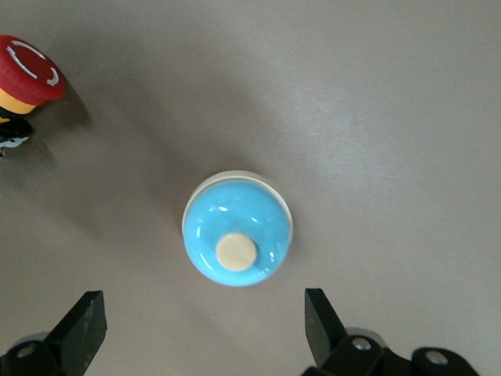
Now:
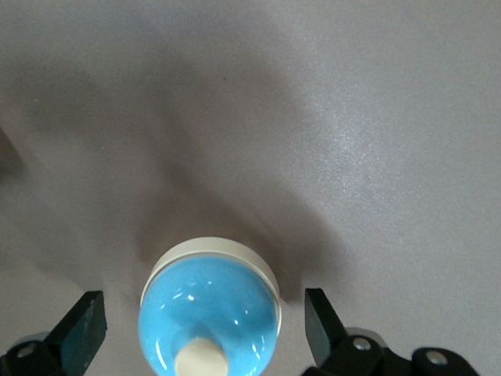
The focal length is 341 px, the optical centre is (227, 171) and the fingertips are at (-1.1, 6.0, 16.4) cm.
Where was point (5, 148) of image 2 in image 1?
[76, 104]
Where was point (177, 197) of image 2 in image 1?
[208, 140]
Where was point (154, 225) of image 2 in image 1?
[189, 164]
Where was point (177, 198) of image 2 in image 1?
[207, 141]
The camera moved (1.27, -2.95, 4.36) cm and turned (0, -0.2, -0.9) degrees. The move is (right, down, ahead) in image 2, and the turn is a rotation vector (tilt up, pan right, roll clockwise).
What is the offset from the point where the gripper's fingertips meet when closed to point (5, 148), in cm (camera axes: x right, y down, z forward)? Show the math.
Match in image 1: (76, 104)
Lens distortion: small
With the camera's turn undone = (76, 104) rotated by (0, 0.2, 0.9) degrees = (78, 102)
Shift in x = 78 - 5 = 73 px
Pixels from centre = 78 - 227 = -149 px
Depth = (focal length · move right - pixels from centre · move ahead) / shift = (341 · 1.27 - (-149) · 4.36) / 73 = (433.07 - (-649.64)) / 73 = 1082.71 / 73 = 14.8 cm
Right of the camera = (x - centre x) · depth / focal length = (5 - 227) · 14.8 / 341 = -9.6 cm
Down from the camera = (y - centre y) · depth / focal length = (148 - 171) · 14.8 / 341 = -1.0 cm
From the fingertips = (right, down, depth) - fingertips = (-9.6, -1.0, 14.8) - (-1.1, 6.0, 16.4) = (-8.5, -7.0, -1.6) cm
Between the fingers? no
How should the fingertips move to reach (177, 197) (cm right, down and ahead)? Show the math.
Match in image 1: (208, 140)
Lens distortion: small
With the camera's turn undone = (208, 140) rotated by (0, 0.2, 0.9) degrees = (210, 140)
Shift in y = 140 - 197 = -57 px
Pixels from centre = 140 - 171 = -31 px
Depth = (focal length · move down - pixels from centre · move ahead) / shift = (341 · (-2.95) - (-31) · 4.36) / (-57) = (-1005.95 - (-135.16)) / (-57) = -870.79 / (-57) = 15.3 cm
Right of the camera = (x - centre x) · depth / focal length = (177 - 227) · 15.3 / 341 = -2.2 cm
Down from the camera = (y - centre y) · depth / focal length = (197 - 171) · 15.3 / 341 = 1.2 cm
From the fingertips = (right, down, depth) - fingertips = (-2.2, 1.2, 15.3) - (-1.1, 6.0, 16.4) = (-1.1, -4.8, -1.1) cm
Between the fingers? no
